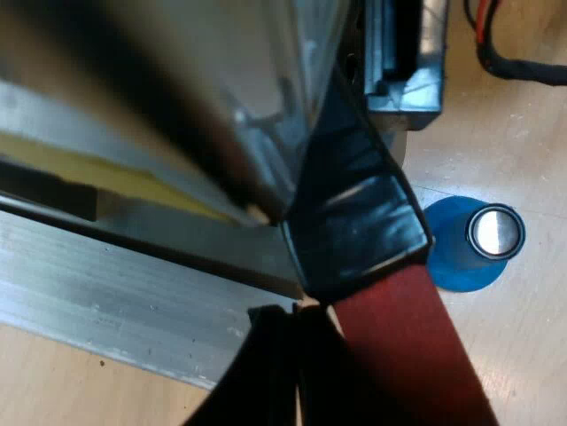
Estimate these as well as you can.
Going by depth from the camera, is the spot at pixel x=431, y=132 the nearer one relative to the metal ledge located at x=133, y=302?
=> no
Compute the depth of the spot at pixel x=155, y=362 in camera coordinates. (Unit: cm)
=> 23.6
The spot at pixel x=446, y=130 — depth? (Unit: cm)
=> 29.9
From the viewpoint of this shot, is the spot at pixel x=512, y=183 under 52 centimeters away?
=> yes
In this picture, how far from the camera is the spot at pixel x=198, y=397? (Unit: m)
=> 0.283
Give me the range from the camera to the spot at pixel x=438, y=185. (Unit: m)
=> 0.295
